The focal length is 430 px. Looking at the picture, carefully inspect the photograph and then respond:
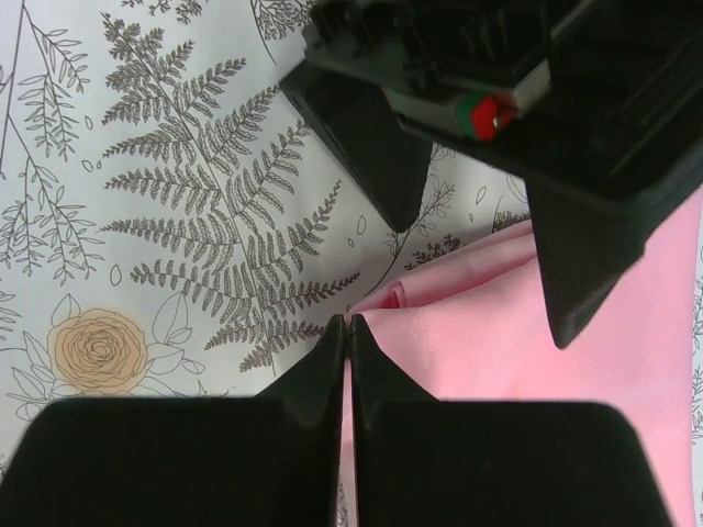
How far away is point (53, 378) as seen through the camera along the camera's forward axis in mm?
188

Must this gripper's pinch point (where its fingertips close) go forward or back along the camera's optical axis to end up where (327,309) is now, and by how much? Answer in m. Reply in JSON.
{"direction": "forward", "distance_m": 0.054}

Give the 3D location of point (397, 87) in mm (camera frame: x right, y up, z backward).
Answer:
(10, 38, -91)

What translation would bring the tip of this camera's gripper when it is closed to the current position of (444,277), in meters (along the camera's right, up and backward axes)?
(0.042, 0.015, -0.040)

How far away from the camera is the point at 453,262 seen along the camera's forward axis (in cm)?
19.1

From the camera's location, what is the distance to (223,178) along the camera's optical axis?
18.4 centimetres

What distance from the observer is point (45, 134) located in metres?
0.169

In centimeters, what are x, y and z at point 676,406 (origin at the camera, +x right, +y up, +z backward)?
(18.0, -7.7, -23.7)

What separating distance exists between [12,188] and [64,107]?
0.039 metres

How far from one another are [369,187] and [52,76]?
5.14 inches

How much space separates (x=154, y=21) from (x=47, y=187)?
0.079 meters

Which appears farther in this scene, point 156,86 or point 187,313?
point 187,313

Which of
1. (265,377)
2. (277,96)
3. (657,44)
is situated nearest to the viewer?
(657,44)

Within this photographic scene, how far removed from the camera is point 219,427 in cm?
3.2

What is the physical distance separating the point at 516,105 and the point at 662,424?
24.1 centimetres

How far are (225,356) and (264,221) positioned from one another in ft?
0.214

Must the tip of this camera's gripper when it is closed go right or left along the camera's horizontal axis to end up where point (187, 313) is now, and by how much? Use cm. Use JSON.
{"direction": "left", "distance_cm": 7.2}

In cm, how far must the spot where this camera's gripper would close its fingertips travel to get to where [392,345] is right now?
4.1

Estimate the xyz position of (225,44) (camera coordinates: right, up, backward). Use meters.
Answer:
(-0.051, 0.091, -0.173)

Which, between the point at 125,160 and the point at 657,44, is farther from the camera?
the point at 125,160

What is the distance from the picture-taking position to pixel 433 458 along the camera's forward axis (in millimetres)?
31

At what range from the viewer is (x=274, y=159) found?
186 millimetres

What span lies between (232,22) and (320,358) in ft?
0.476

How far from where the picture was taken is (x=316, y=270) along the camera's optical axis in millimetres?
199

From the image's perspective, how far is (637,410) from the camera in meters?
0.227

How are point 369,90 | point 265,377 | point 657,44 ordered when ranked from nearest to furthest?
point 657,44
point 369,90
point 265,377

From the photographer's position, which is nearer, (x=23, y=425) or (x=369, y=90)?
(x=369, y=90)
